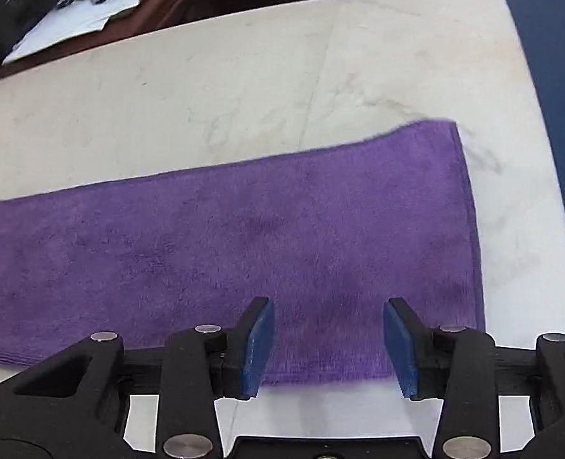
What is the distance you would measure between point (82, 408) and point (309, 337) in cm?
16.1

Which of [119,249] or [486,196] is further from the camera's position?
[119,249]

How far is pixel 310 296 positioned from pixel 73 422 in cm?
17.8

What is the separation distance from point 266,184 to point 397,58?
0.147m

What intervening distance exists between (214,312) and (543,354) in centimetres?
18.8

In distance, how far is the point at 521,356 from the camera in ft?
0.283

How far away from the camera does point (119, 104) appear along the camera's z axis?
16.73 inches

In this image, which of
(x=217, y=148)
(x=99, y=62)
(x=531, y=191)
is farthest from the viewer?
(x=99, y=62)

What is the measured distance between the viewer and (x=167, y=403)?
0.231 ft

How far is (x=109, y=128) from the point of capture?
1.321ft

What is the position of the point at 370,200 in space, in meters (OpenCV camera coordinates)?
(0.048, -0.016, 0.256)

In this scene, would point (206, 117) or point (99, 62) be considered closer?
point (206, 117)

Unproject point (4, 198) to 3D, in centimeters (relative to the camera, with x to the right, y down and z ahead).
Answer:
(-26.6, -2.5, 39.6)

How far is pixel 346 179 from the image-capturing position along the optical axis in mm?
269

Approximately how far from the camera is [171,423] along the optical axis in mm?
65

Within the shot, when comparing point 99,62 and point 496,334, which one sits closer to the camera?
point 496,334

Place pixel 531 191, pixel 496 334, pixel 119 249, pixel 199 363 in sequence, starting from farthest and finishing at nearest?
pixel 119 249, pixel 531 191, pixel 496 334, pixel 199 363

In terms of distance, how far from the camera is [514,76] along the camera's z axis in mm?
286

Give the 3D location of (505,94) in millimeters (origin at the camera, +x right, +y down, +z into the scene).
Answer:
(146, -88, 278)

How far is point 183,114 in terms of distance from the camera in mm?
374

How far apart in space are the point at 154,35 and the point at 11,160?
0.215 metres

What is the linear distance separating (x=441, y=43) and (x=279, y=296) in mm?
237

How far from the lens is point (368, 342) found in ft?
0.679
